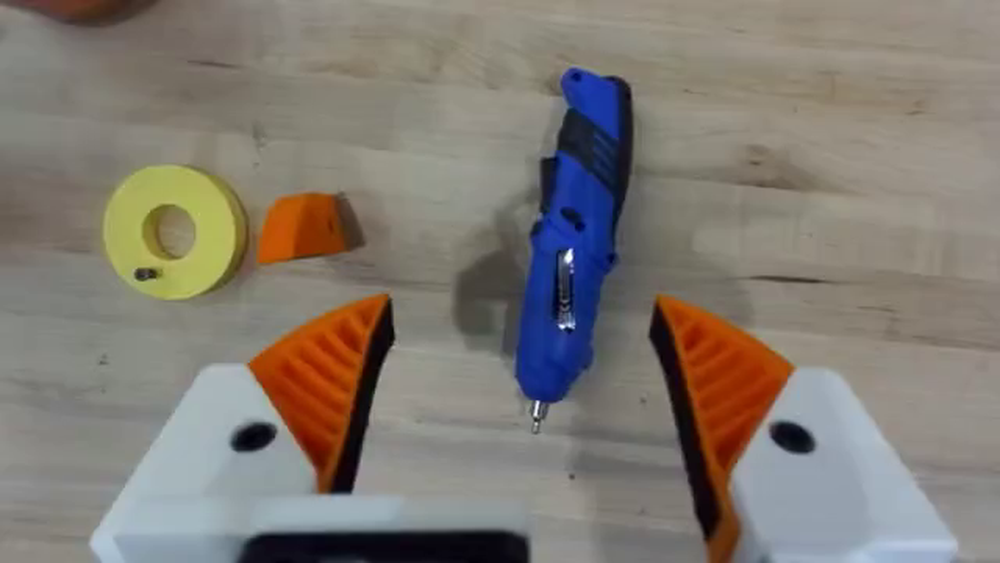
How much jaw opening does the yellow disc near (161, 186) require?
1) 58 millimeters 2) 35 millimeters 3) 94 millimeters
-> 3
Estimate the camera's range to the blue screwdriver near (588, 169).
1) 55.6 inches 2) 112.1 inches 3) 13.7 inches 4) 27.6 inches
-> 3
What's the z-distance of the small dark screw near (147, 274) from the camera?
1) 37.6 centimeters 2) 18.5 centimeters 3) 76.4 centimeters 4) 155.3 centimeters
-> 1
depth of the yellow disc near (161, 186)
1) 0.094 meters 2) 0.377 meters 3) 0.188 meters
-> 2
